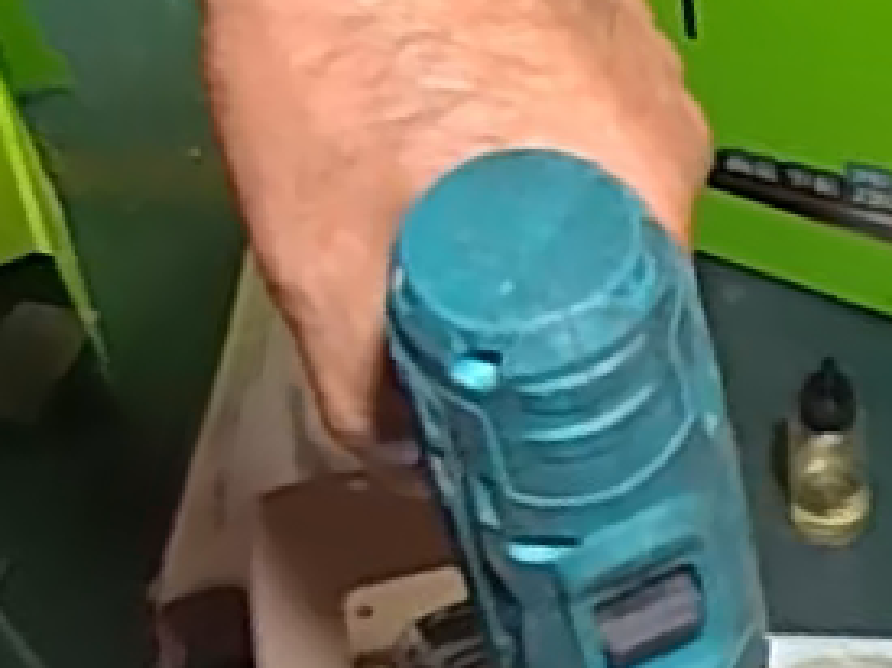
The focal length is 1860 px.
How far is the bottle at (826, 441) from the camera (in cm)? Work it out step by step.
Endpoints: (820, 360), (844, 545)
Real span ≈ 8.0 cm
Apparent span = √((844 - 820)² + (545 - 360)²) = 187 px
Distance from the camera = focal length × real span / apparent span = 1860 × 8.0 / 187 = 79.6 cm
